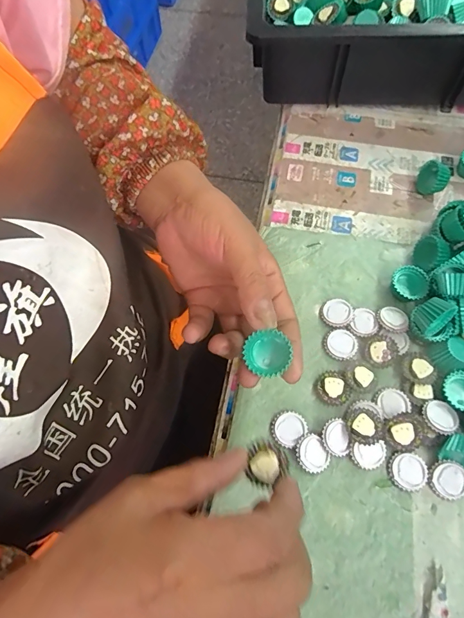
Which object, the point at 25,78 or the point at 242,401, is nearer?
the point at 25,78

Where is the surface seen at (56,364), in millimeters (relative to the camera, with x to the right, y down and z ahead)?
(-118, 37, 256)

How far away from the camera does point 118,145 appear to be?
283 mm

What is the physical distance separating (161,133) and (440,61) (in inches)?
11.80

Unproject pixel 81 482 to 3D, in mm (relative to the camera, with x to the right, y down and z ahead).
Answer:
(-108, 125, 273)

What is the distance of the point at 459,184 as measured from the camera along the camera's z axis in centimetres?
40.5

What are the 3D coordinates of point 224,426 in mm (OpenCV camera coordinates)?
(-6, 96, 313)

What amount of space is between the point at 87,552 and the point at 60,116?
244 millimetres

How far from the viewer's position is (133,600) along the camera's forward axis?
16.1cm

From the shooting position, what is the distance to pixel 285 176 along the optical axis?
0.41m

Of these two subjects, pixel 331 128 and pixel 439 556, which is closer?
pixel 439 556

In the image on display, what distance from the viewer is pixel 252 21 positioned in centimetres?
36.7

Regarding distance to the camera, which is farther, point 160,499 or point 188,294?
point 188,294

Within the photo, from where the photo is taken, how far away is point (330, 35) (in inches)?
13.93

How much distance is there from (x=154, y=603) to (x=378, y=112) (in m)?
0.49

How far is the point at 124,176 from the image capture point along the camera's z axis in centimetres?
30.5

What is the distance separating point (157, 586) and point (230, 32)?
2084 mm

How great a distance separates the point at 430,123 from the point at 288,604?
48.3 centimetres

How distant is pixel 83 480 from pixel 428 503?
0.833 ft

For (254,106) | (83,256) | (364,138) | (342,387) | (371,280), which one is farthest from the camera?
(254,106)

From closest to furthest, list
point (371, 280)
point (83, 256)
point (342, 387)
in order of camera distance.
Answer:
point (83, 256) → point (342, 387) → point (371, 280)

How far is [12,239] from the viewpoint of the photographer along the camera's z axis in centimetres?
21.4

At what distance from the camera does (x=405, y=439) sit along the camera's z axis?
0.29m
